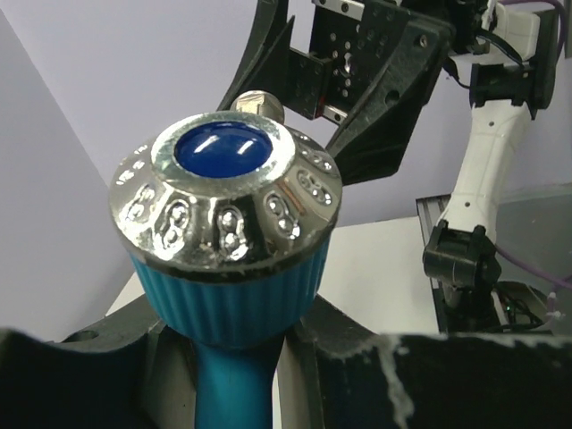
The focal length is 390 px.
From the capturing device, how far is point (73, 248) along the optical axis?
83.2 centimetres

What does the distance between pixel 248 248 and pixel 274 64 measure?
0.264 m

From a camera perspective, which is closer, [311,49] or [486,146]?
[311,49]

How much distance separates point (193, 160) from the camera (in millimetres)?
71

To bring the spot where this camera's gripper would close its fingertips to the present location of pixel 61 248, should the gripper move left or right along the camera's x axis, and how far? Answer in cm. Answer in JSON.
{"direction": "left", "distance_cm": 47.1}

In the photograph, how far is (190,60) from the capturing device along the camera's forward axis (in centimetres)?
75.1

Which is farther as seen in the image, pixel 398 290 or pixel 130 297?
pixel 130 297

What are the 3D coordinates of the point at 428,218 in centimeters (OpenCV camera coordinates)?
(28.2, 0.8, 79.9)

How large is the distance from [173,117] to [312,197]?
32.52 inches

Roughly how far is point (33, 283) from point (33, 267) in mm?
32

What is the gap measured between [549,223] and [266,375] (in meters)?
0.763

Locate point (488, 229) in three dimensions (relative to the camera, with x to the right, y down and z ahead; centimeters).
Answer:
(25.4, 1.9, 51.0)

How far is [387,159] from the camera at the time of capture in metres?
0.267

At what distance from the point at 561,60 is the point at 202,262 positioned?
2.556ft

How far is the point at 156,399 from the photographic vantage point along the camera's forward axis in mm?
66

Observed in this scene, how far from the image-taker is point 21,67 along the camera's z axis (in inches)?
30.25

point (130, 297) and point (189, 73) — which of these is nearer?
point (189, 73)

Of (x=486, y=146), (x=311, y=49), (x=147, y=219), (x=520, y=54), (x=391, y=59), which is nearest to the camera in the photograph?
(x=147, y=219)

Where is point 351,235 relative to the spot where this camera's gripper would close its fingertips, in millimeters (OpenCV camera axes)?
(153, 26, 684)

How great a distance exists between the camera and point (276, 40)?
0.286 meters

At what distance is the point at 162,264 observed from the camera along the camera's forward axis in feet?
0.198

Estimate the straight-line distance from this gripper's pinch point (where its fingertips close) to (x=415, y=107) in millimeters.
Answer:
161

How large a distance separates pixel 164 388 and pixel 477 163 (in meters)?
0.547

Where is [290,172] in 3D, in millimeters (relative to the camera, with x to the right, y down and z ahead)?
(1, -7, 67)

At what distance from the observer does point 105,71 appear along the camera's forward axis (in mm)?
792

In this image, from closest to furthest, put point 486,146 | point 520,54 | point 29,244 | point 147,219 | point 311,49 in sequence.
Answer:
point 147,219 → point 311,49 → point 520,54 → point 486,146 → point 29,244

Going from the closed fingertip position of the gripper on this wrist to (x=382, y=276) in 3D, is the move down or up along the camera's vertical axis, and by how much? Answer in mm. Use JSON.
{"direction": "down", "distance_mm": 93}
